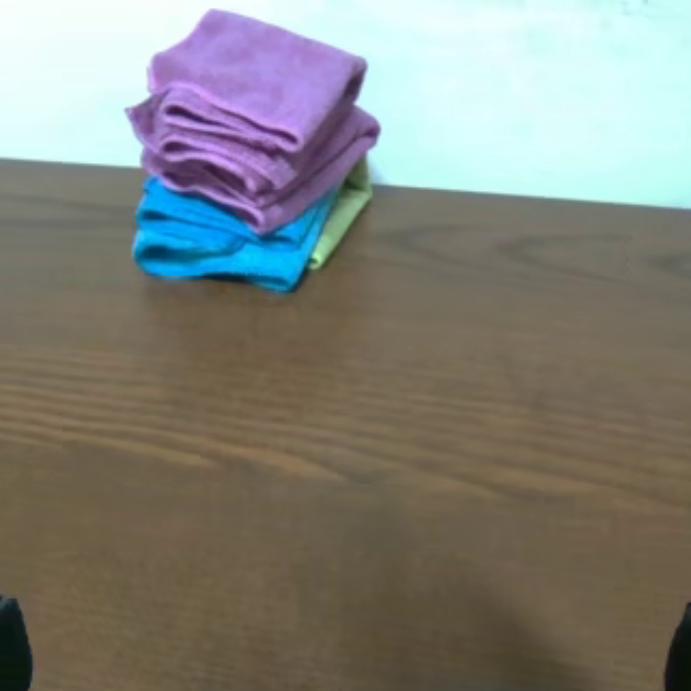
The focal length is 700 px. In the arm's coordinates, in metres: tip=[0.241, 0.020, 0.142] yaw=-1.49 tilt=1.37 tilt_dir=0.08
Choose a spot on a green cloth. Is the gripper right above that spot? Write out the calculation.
Green cloth: at (334, 227)
Where the gripper would land: below the image
Error right in the image ≈ -0.004 m
Error up in the image ≈ 0.422 m
Image right, in the arm's axes = (cos(yaw), sin(yaw)) = (cos(-1.49), sin(-1.49)) = (0.081, -0.997)
Image up, in the arm's axes = (-sin(yaw), cos(yaw)) = (0.997, 0.081)
Move = error right × image right + error up × image up = -0.004 × (0.081, -0.997) + 0.422 × (0.997, 0.081) = (0.420, 0.038) m
New position = tip + move = (0.241, 0.020) + (0.420, 0.038) = (0.661, 0.058) m
Distance to move = √(0.420² + 0.038²) = 0.422 m
Lined up (within 0.02 m)? 0.422 ≥ 0.02, so no
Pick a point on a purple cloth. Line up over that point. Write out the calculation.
Purple cloth: at (255, 128)
Where the gripper would land: below the image
Error right in the image ≈ -0.051 m
Error up in the image ≈ 0.356 m
Image right, in the arm's axes = (cos(yaw), sin(yaw)) = (cos(-1.49), sin(-1.49)) = (0.081, -0.997)
Image up, in the arm's axes = (-sin(yaw), cos(yaw)) = (0.997, 0.081)
Move = error right × image right + error up × image up = -0.051 × (0.081, -0.997) + 0.356 × (0.997, 0.081) = (0.351, 0.080) m
New position = tip + move = (0.241, 0.020) + (0.351, 0.080) = (0.592, 0.100) m
Distance to move = √(0.351² + 0.080²) = 0.360 m
Already lined up (within 0.02 m)? 0.360 ≥ 0.02, so no
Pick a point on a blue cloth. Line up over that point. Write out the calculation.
Blue cloth: at (196, 244)
Where the gripper would land: below the image
Error right in the image ≈ -0.092 m
Error up in the image ≈ 0.359 m
Image right, in the arm's axes = (cos(yaw), sin(yaw)) = (cos(-1.49), sin(-1.49)) = (0.081, -0.997)
Image up, in the arm's axes = (-sin(yaw), cos(yaw)) = (0.997, 0.081)
Move = error right × image right + error up × image up = -0.092 × (0.081, -0.997) + 0.359 × (0.997, 0.081) = (0.350, 0.121) m
New position = tip + move = (0.241, 0.020) + (0.350, 0.121) = (0.591, 0.141) m
Distance to move = √(0.350² + 0.121²) = 0.370 m
Already lined up (within 0.02 m)? 0.370 ≥ 0.02, so no
